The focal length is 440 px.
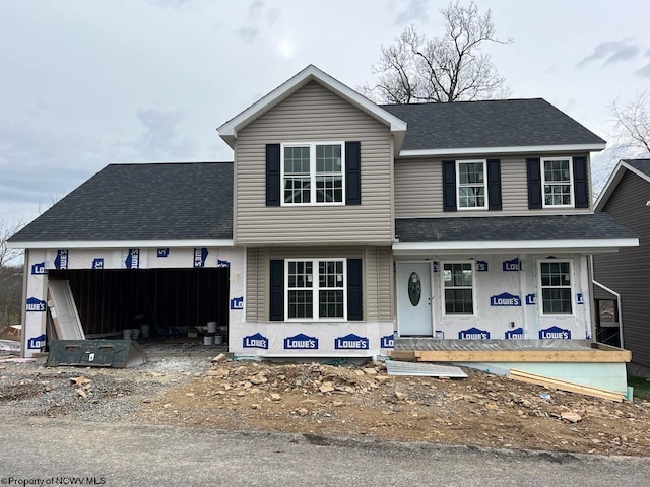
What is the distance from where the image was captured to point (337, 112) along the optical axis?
10430 millimetres

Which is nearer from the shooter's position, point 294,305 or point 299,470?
point 299,470

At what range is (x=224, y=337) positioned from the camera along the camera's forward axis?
46.7 ft

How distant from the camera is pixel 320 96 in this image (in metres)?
10.5

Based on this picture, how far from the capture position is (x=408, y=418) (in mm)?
6824

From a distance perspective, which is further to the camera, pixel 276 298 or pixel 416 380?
pixel 276 298

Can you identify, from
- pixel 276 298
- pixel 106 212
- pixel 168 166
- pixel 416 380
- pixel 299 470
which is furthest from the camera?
pixel 168 166

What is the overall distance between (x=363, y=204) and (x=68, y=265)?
761cm

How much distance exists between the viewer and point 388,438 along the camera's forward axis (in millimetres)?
5922

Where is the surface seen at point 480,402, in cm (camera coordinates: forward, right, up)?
(781, 274, -279)

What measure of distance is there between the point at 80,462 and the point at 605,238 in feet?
35.6

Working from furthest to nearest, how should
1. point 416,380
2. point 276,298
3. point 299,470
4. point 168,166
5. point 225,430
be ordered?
point 168,166 → point 276,298 → point 416,380 → point 225,430 → point 299,470

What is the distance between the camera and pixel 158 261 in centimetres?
1120

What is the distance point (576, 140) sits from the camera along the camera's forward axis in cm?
1170

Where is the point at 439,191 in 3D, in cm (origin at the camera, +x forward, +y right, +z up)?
(1225, 315, 144)

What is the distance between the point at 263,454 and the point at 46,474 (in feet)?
7.30

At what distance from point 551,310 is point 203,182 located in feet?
35.3

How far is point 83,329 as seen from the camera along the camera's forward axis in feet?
42.9

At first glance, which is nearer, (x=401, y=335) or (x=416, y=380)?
(x=416, y=380)

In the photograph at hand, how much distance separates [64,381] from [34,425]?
2.45 m

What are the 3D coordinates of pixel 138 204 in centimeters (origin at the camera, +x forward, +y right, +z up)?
(1283, -538, 113)

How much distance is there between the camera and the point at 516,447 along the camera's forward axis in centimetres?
573

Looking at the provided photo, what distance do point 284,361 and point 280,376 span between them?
1663 millimetres
